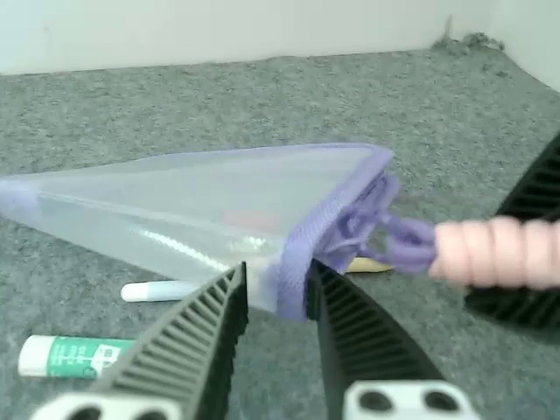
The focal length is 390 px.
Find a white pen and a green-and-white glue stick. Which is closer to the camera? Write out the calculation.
White pen: at (162, 289), depth ~ 23.9 cm
Green-and-white glue stick: at (66, 356), depth ~ 19.2 cm
Depths: 19.2 < 23.9
Closer to the camera: green-and-white glue stick
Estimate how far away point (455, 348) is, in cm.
25.7
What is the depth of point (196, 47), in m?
0.45
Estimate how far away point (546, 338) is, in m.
0.09
